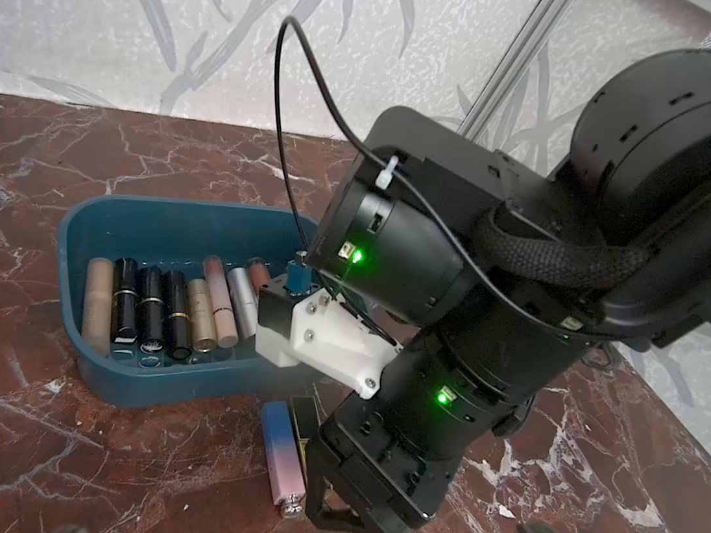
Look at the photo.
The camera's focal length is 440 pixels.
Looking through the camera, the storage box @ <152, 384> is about 26.6 cm away.
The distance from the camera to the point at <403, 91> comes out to 82.1 cm.
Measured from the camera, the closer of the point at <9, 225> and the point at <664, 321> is the point at <664, 321>.
